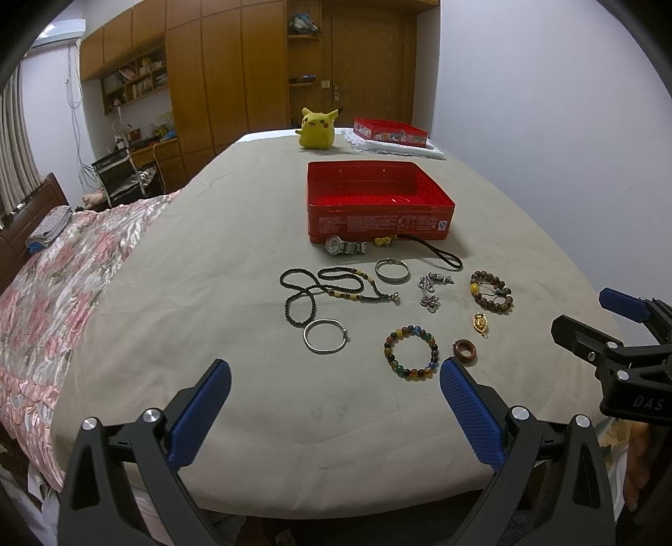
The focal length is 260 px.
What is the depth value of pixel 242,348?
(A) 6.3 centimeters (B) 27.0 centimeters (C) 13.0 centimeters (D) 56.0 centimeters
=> B
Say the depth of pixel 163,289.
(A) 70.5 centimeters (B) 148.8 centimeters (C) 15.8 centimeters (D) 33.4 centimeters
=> D
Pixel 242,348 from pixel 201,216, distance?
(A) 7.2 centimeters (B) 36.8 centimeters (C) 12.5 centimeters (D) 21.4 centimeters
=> B
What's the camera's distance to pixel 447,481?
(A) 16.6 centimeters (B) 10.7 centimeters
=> A
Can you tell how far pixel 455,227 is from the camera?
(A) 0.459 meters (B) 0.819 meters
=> A
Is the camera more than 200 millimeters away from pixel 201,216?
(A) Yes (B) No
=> A
